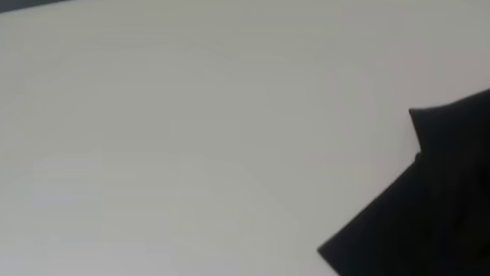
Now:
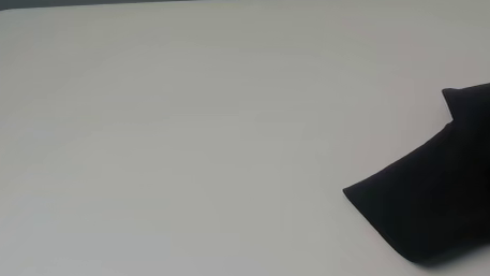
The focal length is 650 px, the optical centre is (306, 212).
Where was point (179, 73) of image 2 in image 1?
[118, 111]
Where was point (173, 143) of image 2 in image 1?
[130, 215]
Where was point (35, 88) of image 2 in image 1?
out of view
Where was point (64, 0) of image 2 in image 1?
out of view
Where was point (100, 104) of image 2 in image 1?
[39, 170]
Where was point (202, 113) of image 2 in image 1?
[154, 168]
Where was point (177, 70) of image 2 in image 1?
[115, 107]
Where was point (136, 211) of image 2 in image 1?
out of view
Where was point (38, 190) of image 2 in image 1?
out of view
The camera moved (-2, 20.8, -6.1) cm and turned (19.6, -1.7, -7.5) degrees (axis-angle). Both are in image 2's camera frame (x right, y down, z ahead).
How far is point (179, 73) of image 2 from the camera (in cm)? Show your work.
Same point in image 1: (118, 111)
Lens distortion: small
Corrected for the turn = (118, 111) rotated by (-19.6, 1.7, 7.5) degrees = (139, 312)
Parallax in y = 312 - 73 = 239 px
Pixels from centre = 312 - 212 = 100 px
Depth = (focal length × move down - pixels from centre × move ahead) / parallax = (650 × 20.8 - 100 × (-6.1)) / 239 = (13520 - (-610)) / 239 = 14130 / 239 = 59.1 cm
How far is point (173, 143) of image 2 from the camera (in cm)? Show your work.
Same point in image 1: (130, 215)
Lens distortion: small
Corrected for the turn = (130, 215) rotated by (-19.6, 1.7, 7.5) degrees = (127, 421)
Parallax in y = 421 - 143 = 278 px
Pixels from centre = 421 - 212 = 209 px
Depth = (focal length × move down - pixels from centre × move ahead) / parallax = (650 × 20.8 - 209 × (-6.1)) / 278 = (13520 - (-1274.9)) / 278 = 14794.9 / 278 = 53.2 cm
